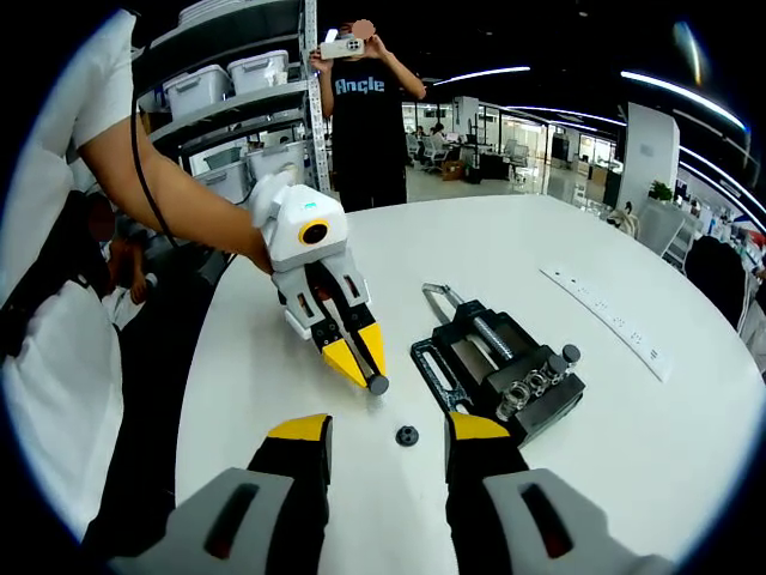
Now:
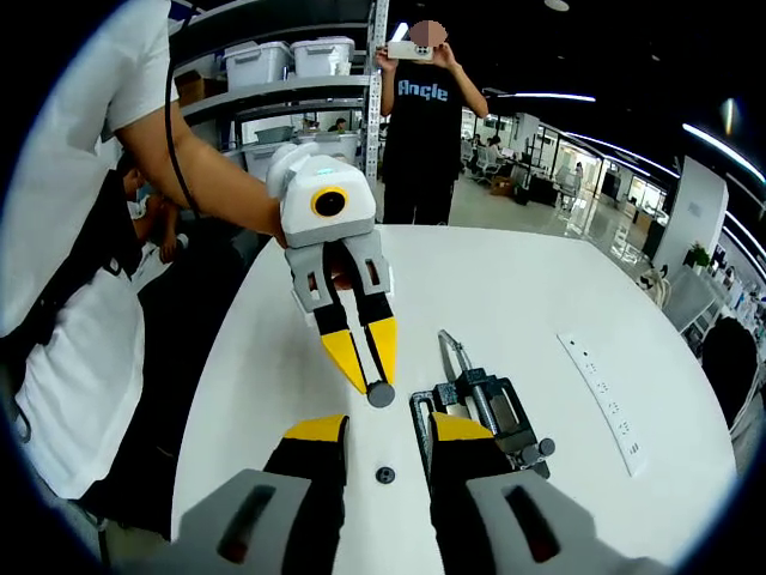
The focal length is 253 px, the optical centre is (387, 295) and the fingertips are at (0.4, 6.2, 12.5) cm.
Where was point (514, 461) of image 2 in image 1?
[544, 375]
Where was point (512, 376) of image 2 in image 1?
[509, 309]
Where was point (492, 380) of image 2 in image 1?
[490, 313]
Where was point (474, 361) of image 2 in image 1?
[465, 298]
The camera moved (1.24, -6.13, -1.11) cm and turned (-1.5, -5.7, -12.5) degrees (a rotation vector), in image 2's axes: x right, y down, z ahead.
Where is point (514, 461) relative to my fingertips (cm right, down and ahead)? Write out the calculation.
Match in image 1: (544, 375)
Lens distortion: too large to triangulate
Depth by eye ≈ 17.1 cm
Right of the camera ≈ 11.5 cm
Down from the camera ≈ 15.0 cm
Offset = (right, down, depth) - fingertips = (11.5, 15.0, 17.1) - (0.4, 6.2, 12.5) = (11.1, 8.8, 4.6) cm
Is that point where the fingertips would close? no
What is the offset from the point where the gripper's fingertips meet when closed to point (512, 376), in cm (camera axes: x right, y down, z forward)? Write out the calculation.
Match in image 1: (509, 309)
Lens distortion: too large to triangulate
Depth by eye ≈ 30.8 cm
Right of the camera ≈ 17.4 cm
Down from the camera ≈ 11.3 cm
Offset = (right, down, depth) - fingertips = (17.4, 11.3, 30.8) - (0.4, 6.2, 12.5) = (17.0, 5.1, 18.3) cm
Is that point where the fingertips would close? no
